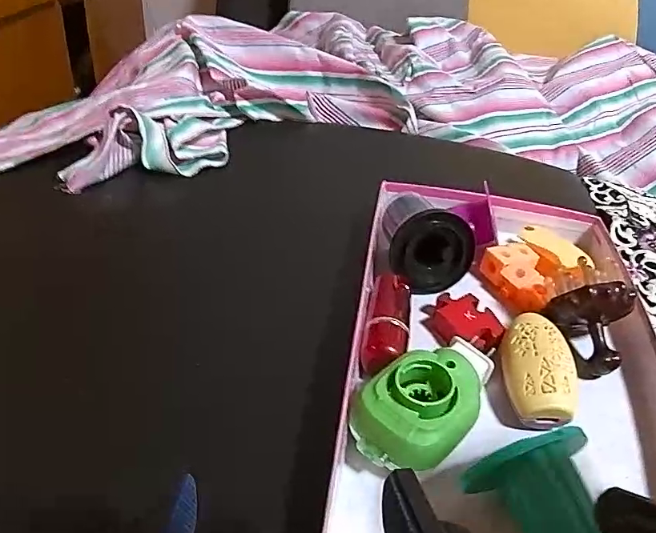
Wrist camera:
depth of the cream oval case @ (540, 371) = 23.7 cm
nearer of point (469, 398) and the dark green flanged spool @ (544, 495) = the dark green flanged spool @ (544, 495)
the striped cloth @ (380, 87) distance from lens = 61.9 cm
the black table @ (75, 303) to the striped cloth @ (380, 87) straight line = 47.1 cm
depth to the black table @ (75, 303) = 31.4 cm
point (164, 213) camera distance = 40.7 cm
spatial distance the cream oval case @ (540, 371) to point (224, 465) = 16.9 cm
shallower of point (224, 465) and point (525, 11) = point (224, 465)
